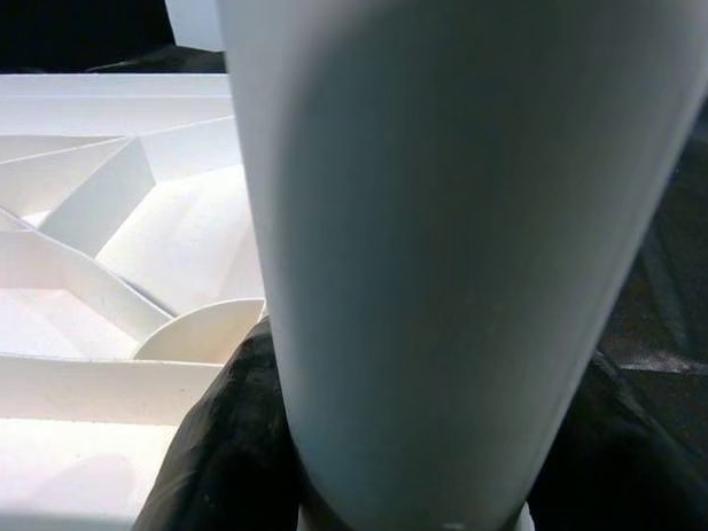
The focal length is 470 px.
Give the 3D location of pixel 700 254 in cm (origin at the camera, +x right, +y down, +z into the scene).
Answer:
(17.8, -0.6, 23.7)

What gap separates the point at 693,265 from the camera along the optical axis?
0.751 ft

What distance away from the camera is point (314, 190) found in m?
0.05

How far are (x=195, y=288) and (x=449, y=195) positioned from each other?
18.0 centimetres

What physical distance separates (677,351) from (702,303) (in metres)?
0.04

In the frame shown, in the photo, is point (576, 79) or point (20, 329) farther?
point (20, 329)

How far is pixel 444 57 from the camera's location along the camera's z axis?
1.55 inches

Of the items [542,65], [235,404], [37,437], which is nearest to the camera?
[542,65]

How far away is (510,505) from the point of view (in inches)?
2.38

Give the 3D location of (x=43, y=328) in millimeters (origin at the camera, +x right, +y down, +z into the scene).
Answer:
(-120, 24, 179)

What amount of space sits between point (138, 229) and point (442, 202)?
0.23 meters

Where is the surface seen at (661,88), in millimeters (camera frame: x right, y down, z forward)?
(29, -17, 44)

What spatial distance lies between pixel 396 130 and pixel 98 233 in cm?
22.5

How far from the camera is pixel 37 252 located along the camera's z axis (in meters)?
0.20

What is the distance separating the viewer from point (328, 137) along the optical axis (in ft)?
0.15

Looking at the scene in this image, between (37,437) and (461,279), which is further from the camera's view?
(37,437)

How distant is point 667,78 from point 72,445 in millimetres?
159

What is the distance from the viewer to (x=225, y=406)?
61 mm

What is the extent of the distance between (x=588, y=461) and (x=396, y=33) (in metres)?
0.06

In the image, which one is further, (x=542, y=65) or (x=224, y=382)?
(x=224, y=382)

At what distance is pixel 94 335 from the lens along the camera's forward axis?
0.581 feet

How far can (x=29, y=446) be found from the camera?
0.13 meters

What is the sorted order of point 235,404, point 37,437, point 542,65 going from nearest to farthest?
point 542,65
point 235,404
point 37,437
